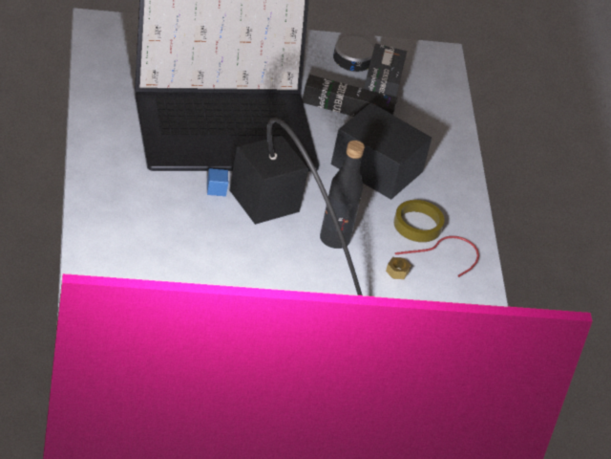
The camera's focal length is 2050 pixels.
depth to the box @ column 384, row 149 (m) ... 3.95
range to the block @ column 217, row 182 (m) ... 3.89
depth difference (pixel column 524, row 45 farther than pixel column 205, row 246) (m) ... 1.78
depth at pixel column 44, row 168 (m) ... 4.92
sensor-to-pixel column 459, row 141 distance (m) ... 4.16
